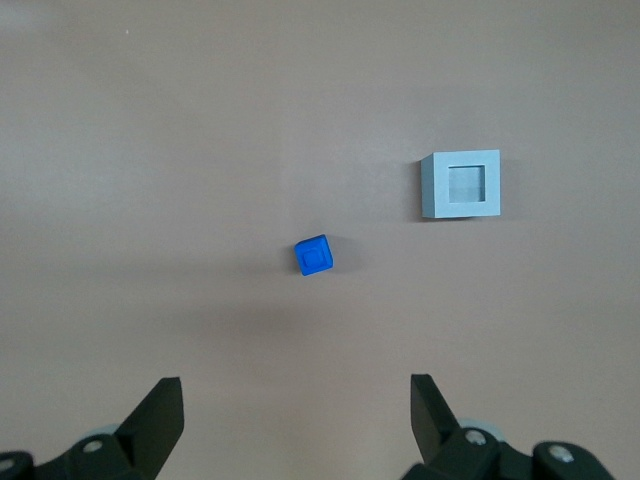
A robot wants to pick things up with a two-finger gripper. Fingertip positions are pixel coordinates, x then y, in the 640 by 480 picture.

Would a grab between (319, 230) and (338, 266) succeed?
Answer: Yes

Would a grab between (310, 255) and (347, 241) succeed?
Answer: No

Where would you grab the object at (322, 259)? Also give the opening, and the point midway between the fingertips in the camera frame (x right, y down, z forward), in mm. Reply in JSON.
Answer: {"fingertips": [[293, 260], [336, 247]], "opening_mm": 68, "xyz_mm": [-15, 21, 582]}

